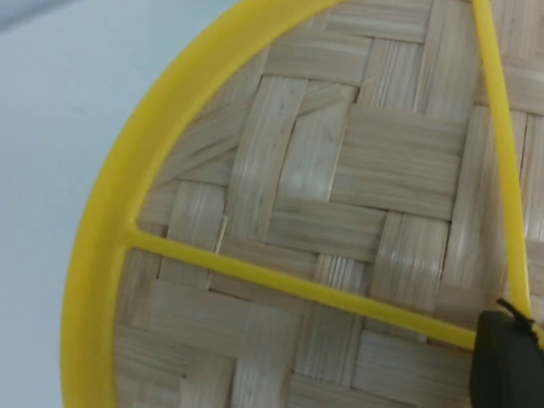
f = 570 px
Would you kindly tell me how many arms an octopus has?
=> An octopus has eight arms.
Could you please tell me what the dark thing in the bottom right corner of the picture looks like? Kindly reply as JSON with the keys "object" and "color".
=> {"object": "part of a gripper finger or jaw", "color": "black"}
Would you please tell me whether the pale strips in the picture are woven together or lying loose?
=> The pale strips are woven together, passing over and under one another.
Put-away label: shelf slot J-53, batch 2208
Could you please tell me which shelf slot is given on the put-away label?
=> The label gives shelf slot J-53.
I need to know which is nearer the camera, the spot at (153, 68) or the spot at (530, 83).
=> The spot at (530, 83)
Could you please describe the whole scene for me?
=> A curved yellow rim with thin yellow bars frames a panel of pale, woven strips that look like bamboo. It is seen up close against a plain, light bluish-grey surface. A dark part, probably of the gripper, shows in the bottom right corner.
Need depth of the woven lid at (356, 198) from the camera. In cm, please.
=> Approximately 13 centimeters
